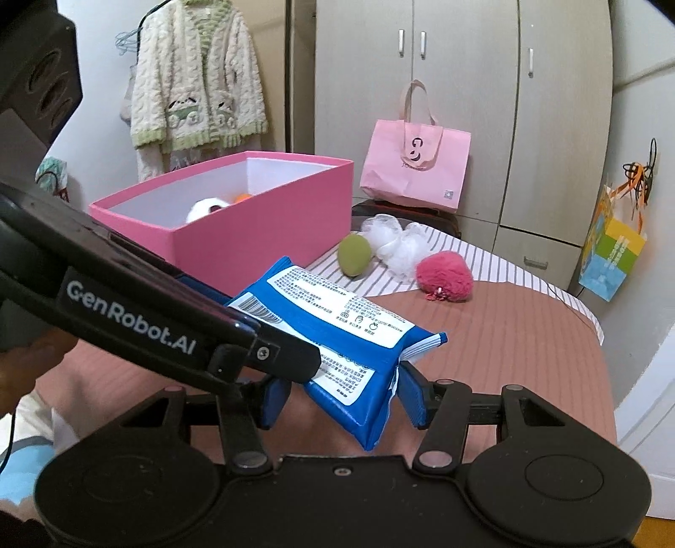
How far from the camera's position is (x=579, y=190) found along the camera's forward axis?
0.79 m

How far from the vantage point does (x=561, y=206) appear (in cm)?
85.2

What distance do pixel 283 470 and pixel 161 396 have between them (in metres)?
0.05

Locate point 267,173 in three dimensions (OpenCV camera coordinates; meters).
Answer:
(-0.119, -0.202, 0.472)

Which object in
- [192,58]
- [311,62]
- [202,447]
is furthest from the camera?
[311,62]

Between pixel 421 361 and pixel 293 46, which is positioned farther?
pixel 293 46

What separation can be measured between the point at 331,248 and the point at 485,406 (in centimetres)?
35.0

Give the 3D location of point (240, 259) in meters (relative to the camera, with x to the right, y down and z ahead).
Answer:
(-0.088, -0.035, 0.266)

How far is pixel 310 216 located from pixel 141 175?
38.07 inches

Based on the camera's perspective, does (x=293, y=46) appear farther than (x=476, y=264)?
Yes

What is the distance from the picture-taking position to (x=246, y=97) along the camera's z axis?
101.5 cm

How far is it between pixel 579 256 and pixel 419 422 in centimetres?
118.9

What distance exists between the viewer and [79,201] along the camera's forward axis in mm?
1082

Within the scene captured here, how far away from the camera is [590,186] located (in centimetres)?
76.5

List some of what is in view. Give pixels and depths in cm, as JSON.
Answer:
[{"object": "knitted cardigan", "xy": [194, 84], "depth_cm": 83.6}]

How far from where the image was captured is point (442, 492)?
4.7cm

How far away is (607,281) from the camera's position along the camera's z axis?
0.54 m

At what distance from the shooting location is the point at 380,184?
921 mm
